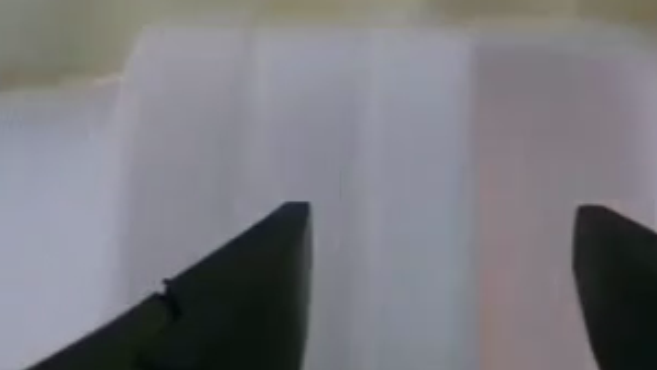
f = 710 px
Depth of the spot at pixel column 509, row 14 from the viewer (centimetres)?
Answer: 19 cm, roughly.
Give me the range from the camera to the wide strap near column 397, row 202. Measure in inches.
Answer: Roughly 6 in.
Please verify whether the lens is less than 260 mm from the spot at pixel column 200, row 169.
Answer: yes
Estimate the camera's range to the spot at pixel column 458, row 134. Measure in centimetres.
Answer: It's 15 cm away.
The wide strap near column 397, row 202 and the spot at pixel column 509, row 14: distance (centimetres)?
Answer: They're about 8 cm apart.
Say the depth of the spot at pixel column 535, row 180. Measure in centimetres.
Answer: Roughly 17 cm from the viewpoint.
